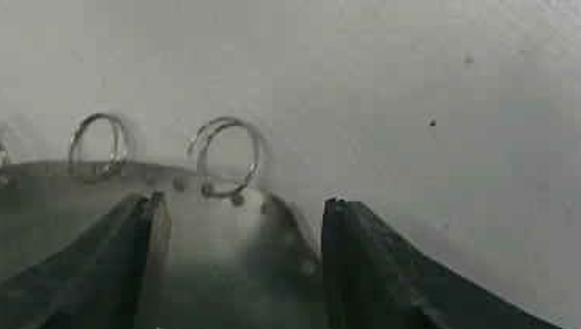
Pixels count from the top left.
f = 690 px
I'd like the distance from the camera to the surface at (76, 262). Roughly 0.101 m from the viewpoint.
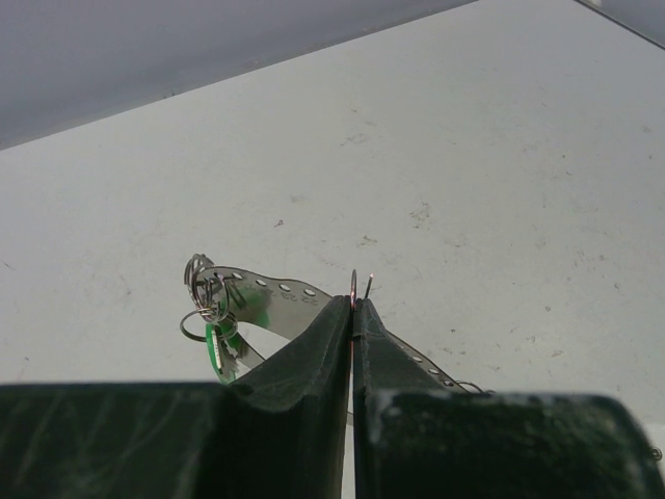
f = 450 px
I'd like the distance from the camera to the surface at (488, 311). Roughly 0.408 m from the viewpoint.
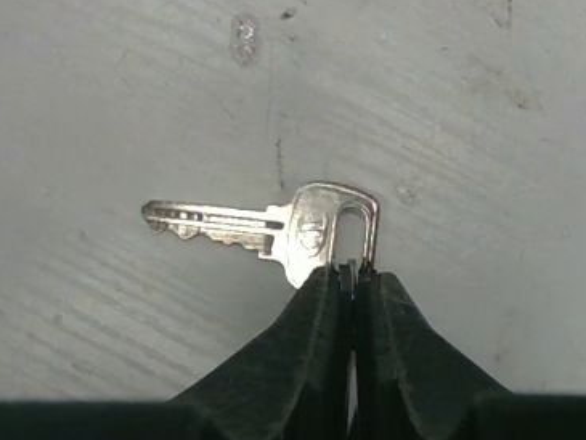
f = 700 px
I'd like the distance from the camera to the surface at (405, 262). Roughly 0.157 m from the viewpoint.
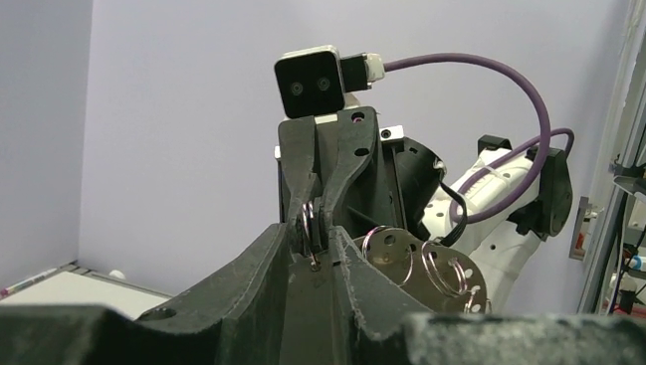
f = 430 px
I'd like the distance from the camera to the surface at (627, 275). Roughly 1.213 m from the viewpoint.
